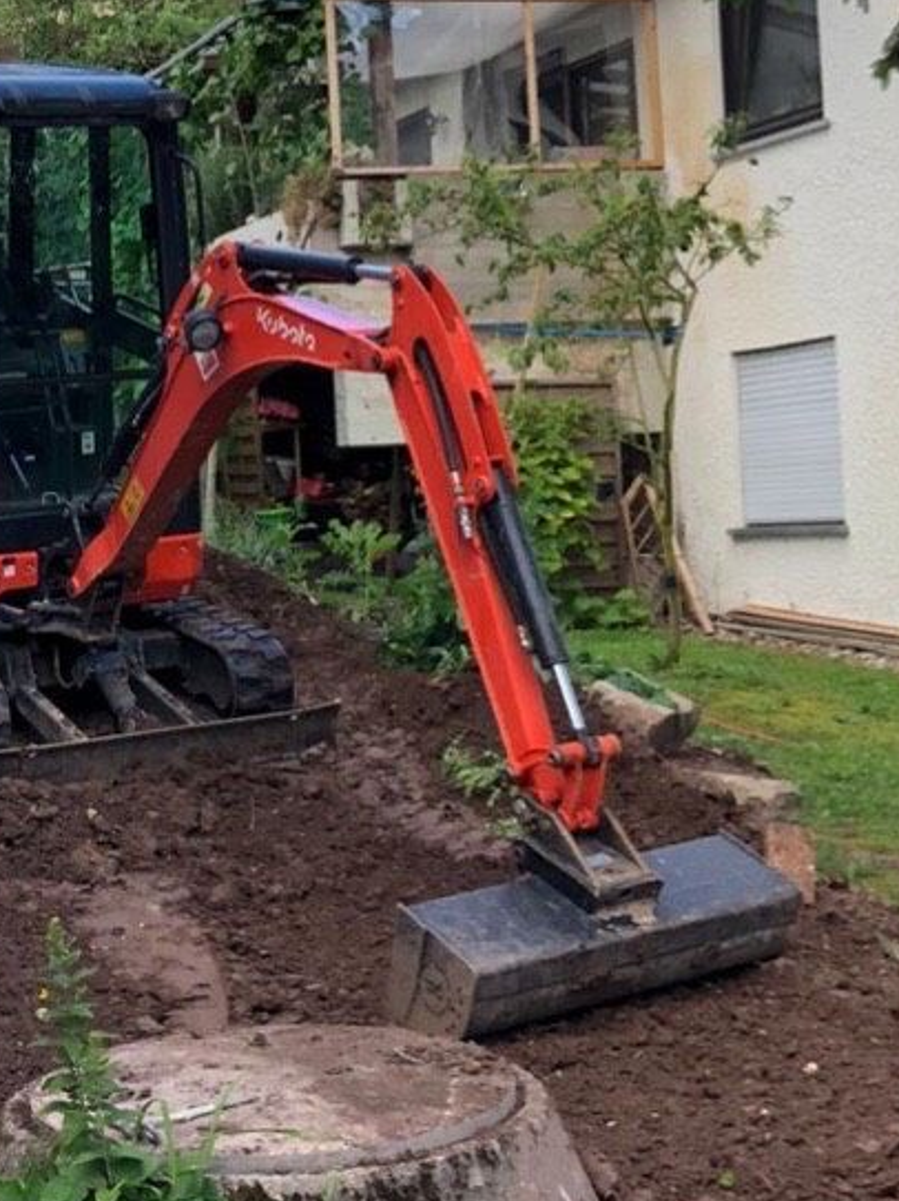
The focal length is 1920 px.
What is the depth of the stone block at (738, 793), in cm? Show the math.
Endpoints: (692, 777), (798, 801)
Real size ≈ 39.2 cm
Apparent size = √((798 - 692)² + (801 - 777)²) = 109 px
Depth = focal length × real size / apparent size = 1920 × 39.2 / 109 = 690.5 cm
